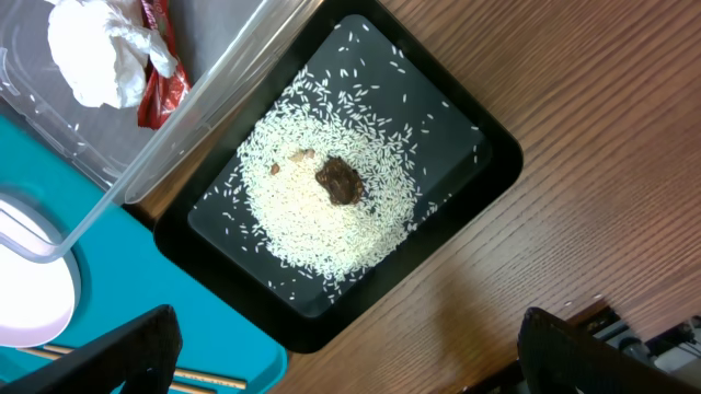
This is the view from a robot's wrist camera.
| TCP to the black tray seen at (300,321) along tool axis | 20.7 cm. |
| the black tray seen at (300,321) L/R | Left. |
